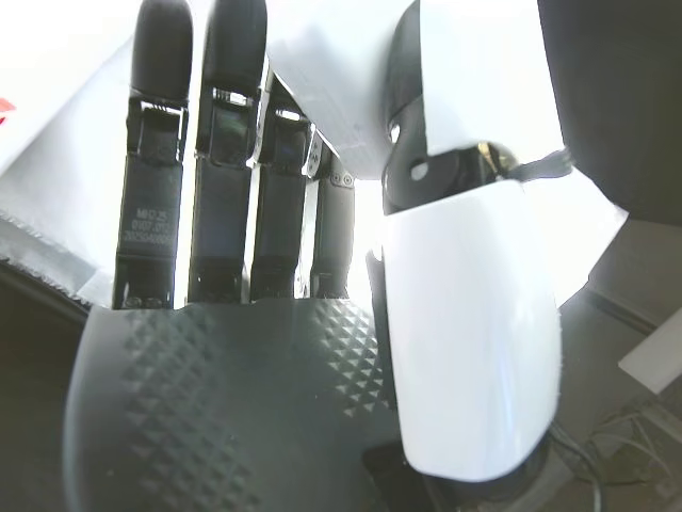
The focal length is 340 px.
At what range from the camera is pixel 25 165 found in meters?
0.262
